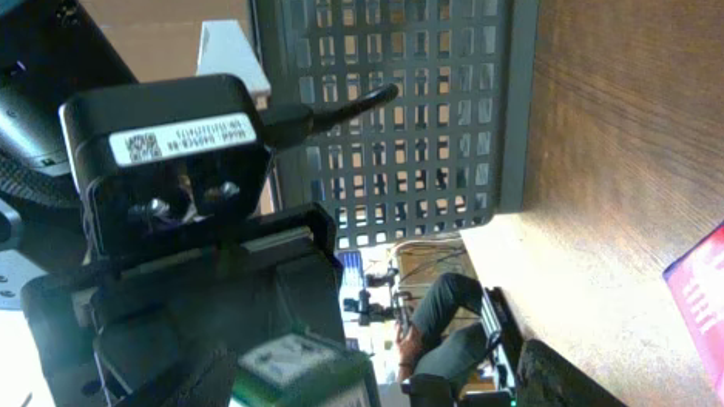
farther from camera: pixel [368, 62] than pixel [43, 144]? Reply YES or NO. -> YES.
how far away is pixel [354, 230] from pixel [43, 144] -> They're about 41.0 cm apart.
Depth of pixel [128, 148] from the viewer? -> About 10.7 cm.
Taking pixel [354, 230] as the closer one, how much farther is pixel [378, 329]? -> By about 186.5 cm.
